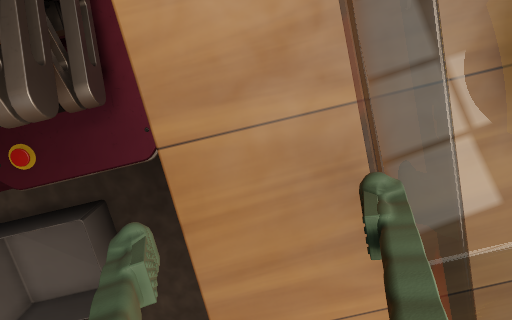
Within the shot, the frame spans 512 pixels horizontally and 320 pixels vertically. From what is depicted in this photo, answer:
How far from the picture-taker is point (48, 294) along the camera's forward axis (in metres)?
1.010

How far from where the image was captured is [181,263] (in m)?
1.002

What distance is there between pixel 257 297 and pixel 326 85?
0.132m

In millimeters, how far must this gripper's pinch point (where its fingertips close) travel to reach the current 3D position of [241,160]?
41

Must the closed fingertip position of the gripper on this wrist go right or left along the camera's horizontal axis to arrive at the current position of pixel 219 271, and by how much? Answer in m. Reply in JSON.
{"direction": "left", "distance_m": 0.022}

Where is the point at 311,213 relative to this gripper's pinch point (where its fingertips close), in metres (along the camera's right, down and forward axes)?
(0.032, 0.002, 0.037)

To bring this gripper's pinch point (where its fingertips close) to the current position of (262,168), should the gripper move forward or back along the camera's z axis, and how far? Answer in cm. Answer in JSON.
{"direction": "forward", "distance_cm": 3.0}

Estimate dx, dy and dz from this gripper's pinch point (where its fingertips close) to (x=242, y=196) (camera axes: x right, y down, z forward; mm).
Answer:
(-8, -8, 33)

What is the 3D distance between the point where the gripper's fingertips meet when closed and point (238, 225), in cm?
4.0

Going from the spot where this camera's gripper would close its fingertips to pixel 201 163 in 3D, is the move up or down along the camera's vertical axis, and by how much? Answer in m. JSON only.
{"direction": "up", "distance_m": 0.027}

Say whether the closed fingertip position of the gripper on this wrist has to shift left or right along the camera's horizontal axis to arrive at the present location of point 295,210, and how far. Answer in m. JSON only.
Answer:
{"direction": "right", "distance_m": 0.022}

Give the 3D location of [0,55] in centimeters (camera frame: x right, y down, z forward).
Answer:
(-25.5, -10.4, 35.9)

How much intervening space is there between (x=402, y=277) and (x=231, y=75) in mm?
132

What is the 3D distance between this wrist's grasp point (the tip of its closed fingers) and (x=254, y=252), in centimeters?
4.9

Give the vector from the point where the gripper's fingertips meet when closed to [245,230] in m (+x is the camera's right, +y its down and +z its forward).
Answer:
(-0.007, 0.012, 0.038)

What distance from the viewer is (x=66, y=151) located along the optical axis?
2.146ft

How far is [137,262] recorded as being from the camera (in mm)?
134

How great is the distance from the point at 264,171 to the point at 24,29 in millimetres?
322

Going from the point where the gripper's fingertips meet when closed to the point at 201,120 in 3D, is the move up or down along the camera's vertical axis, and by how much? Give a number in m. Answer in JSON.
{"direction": "up", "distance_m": 0.050}

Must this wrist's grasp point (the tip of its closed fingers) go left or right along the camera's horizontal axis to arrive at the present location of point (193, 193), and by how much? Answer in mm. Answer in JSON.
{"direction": "left", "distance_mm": 36}
